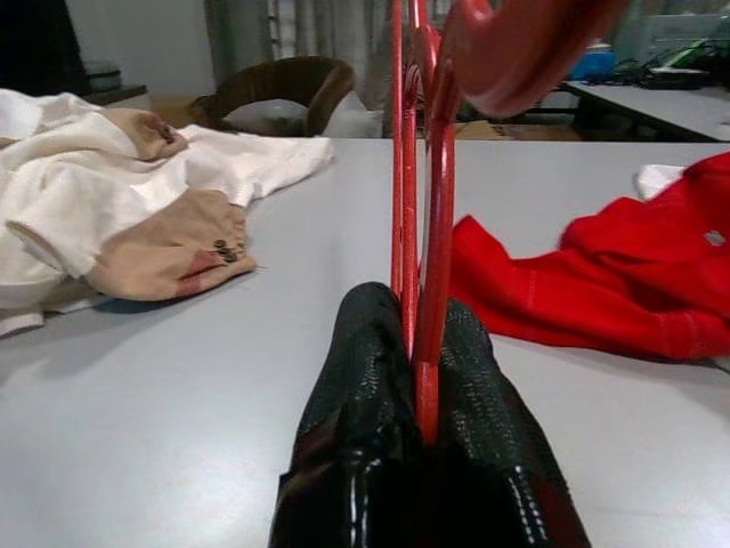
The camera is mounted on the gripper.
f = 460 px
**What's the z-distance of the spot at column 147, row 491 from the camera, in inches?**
7.4in

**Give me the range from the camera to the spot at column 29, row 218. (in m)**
0.277m

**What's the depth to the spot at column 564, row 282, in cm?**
28.4cm

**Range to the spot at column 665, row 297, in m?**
0.274m

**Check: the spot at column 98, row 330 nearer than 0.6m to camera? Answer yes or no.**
yes

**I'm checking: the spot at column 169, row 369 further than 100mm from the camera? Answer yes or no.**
yes

